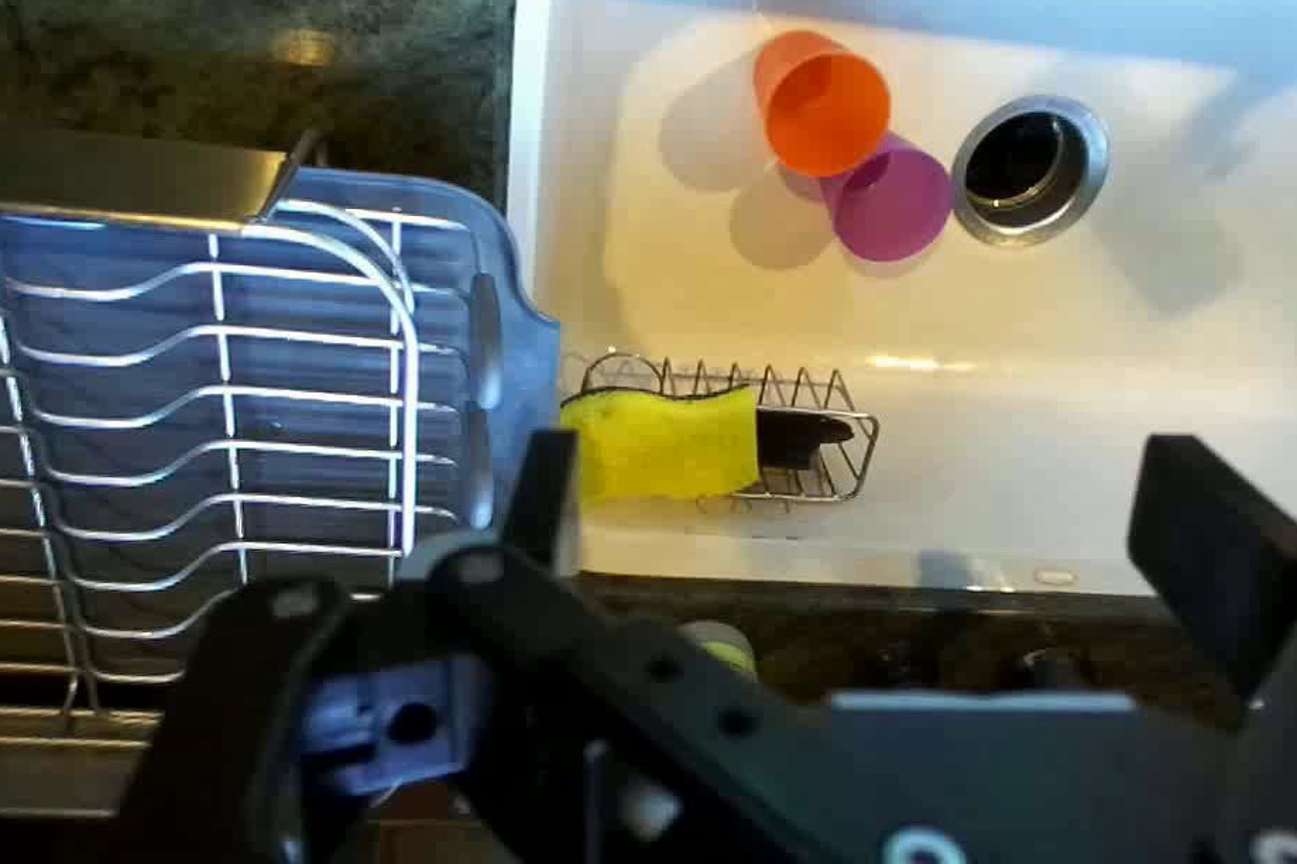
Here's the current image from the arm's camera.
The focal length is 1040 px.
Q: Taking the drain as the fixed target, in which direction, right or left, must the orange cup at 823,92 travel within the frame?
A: right
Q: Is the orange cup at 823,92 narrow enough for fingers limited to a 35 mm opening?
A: no
